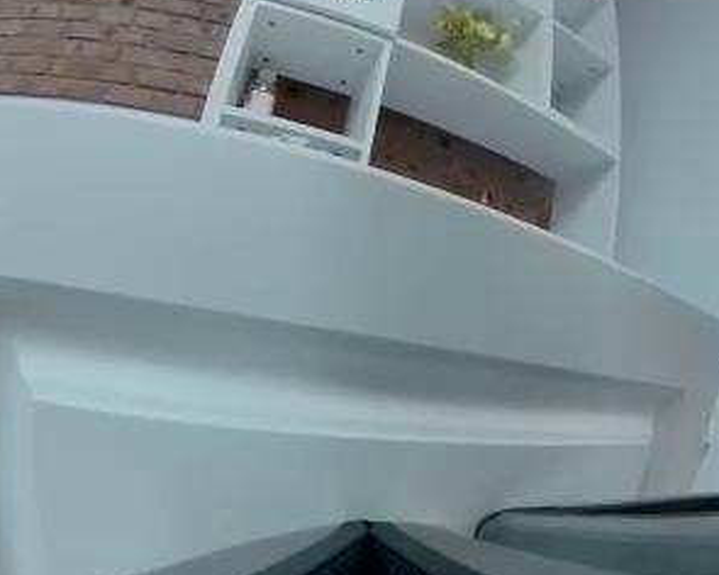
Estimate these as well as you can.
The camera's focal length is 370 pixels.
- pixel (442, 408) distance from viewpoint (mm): 116
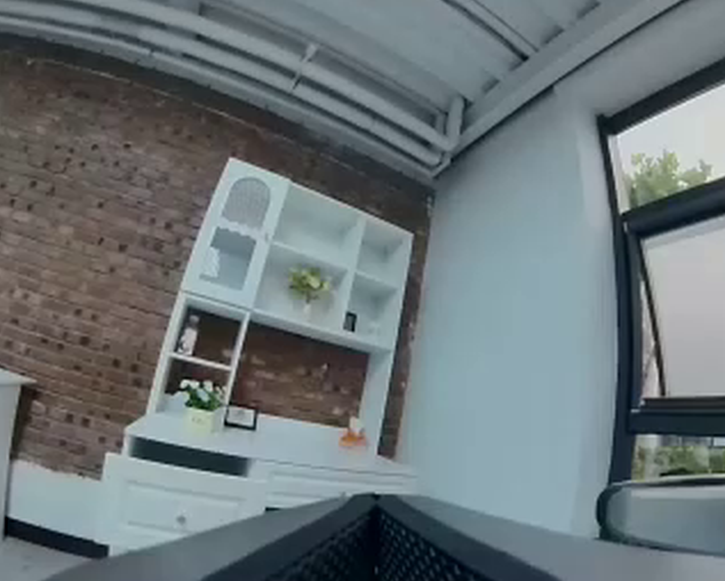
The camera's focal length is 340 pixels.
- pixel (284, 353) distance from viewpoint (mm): 1730
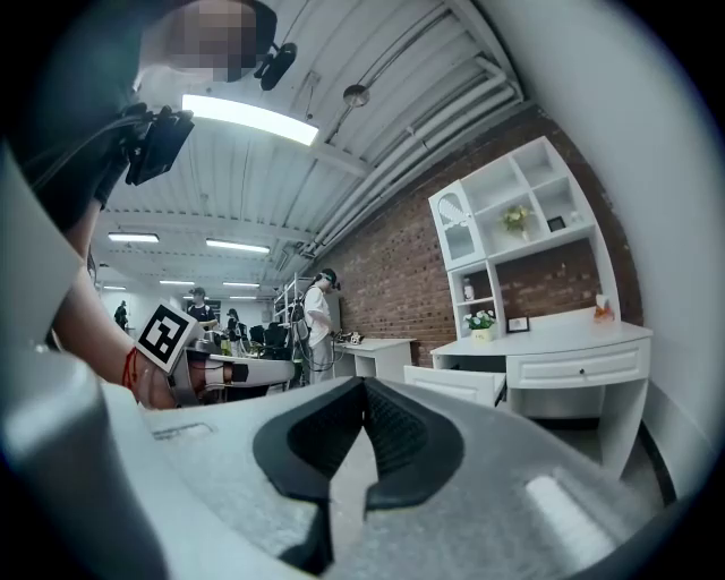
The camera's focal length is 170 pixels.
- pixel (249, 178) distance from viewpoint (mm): 1775
